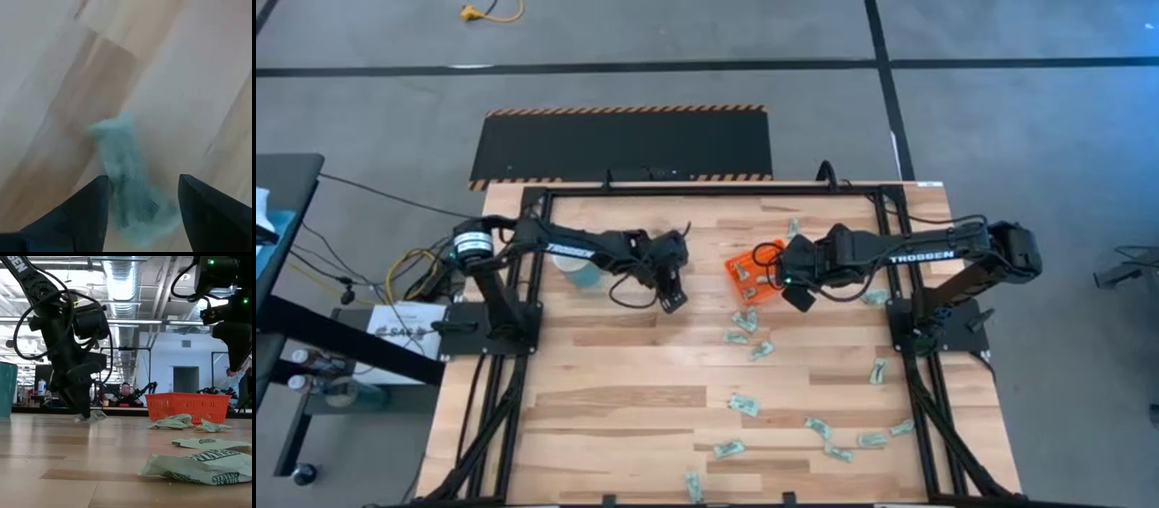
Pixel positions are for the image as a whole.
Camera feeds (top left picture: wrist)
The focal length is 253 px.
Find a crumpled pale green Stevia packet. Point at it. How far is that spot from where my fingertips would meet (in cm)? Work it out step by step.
Where the fingertips would meet: at (146, 186), depth ≈ 11.0 cm
Crumpled pale green Stevia packet: at (129, 190), depth ≈ 11.1 cm
Forward = object depth − fingertip depth = 11.1 − 11.0 = 0.1 cm
Right of the fingertips ≈ -0.7 cm
Down from the fingertips ≈ 0.2 cm
Distance = √(forward² + right² + down²) = √(0.1² + (-0.7)² + 0.2²) = 0.7 cm
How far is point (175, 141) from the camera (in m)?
0.115
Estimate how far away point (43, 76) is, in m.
0.111
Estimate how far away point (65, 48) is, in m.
0.112
